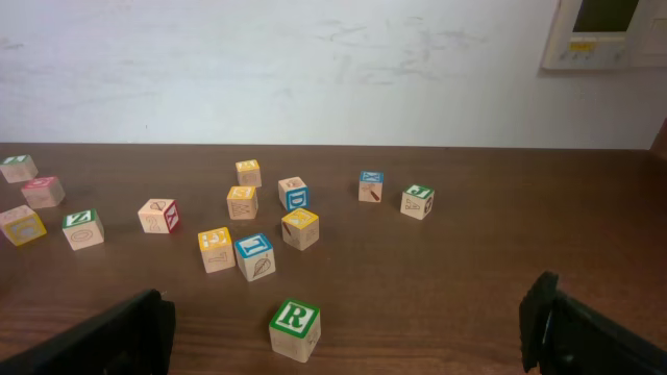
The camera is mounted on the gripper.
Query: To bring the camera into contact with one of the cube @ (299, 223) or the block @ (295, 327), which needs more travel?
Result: The cube.
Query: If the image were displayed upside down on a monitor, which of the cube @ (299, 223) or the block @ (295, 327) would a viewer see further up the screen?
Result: The block.
